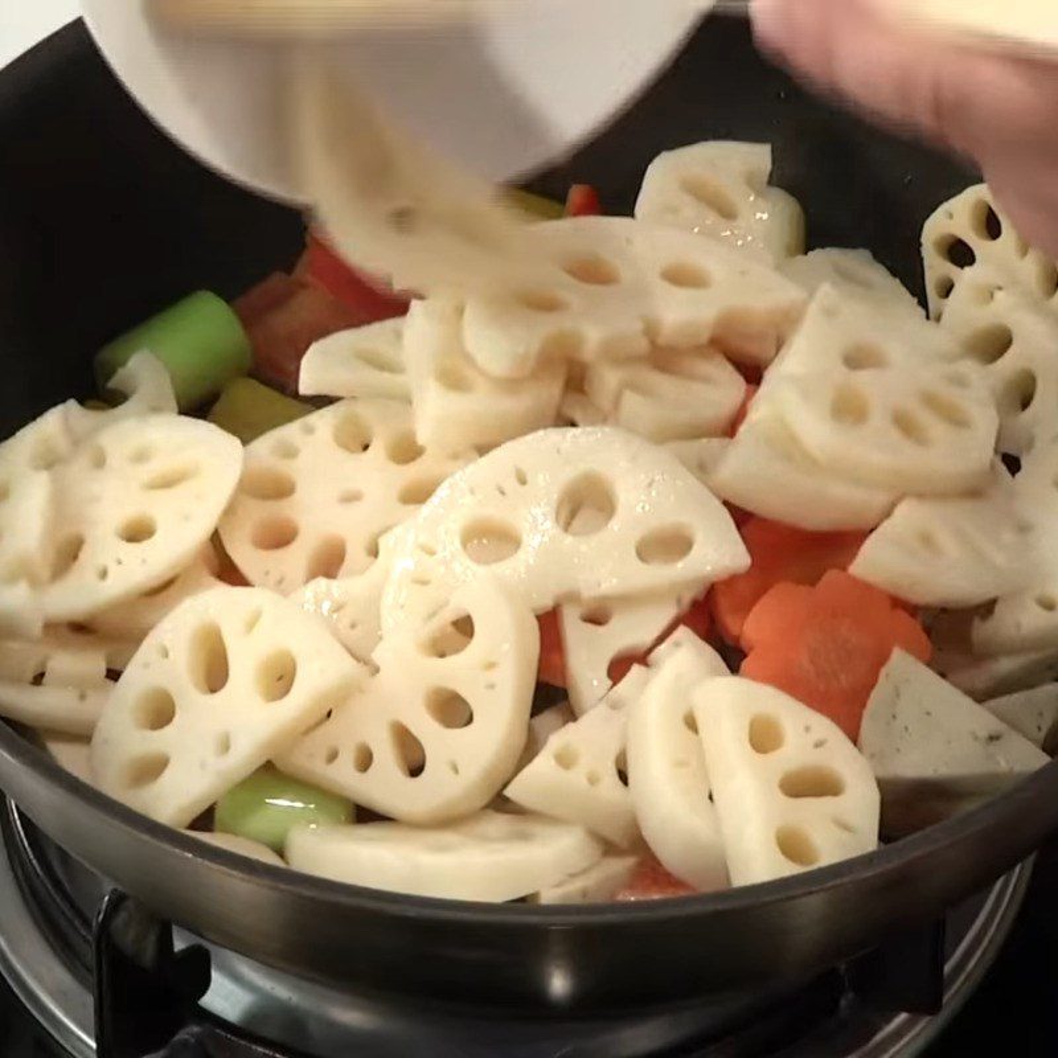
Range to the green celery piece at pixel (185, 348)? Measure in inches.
approximately 20.1 inches

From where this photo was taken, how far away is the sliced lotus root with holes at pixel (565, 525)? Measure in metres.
approximately 0.459 metres

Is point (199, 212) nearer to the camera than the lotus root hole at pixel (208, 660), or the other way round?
the lotus root hole at pixel (208, 660)

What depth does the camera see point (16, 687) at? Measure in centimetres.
approximately 43.7 centimetres

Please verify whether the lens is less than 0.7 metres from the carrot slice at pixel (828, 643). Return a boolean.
true

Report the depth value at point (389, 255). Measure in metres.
approximately 0.465 metres

